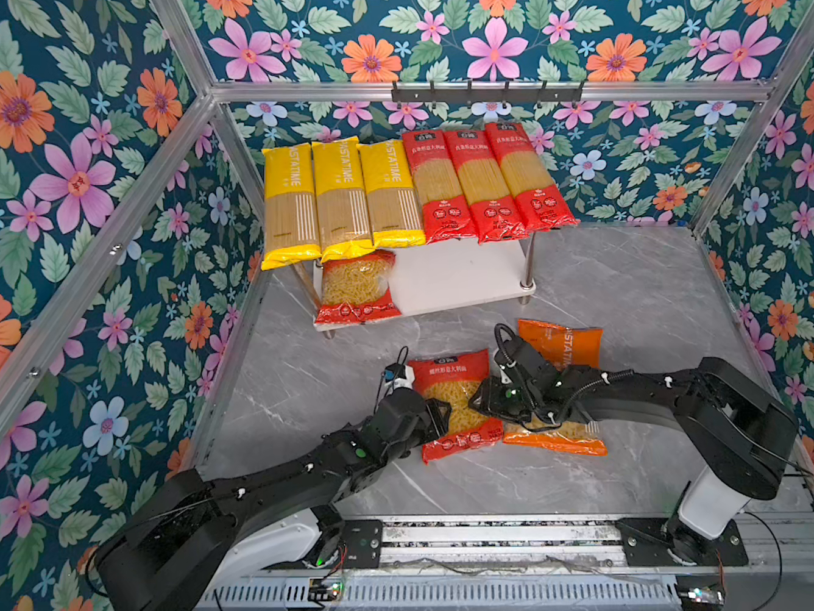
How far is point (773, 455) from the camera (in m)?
0.435
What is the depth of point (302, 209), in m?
0.744
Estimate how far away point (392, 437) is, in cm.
67.3
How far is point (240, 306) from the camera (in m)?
1.133
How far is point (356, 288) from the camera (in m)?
0.976
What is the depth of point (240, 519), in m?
0.462
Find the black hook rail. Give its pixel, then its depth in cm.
(431, 96), 93.6 cm
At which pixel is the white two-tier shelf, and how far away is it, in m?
(428, 278), 1.024 m
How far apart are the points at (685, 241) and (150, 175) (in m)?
1.226
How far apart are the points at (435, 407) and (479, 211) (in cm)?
35.3
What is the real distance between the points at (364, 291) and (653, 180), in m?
0.785
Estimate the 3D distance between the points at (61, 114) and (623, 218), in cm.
119.9
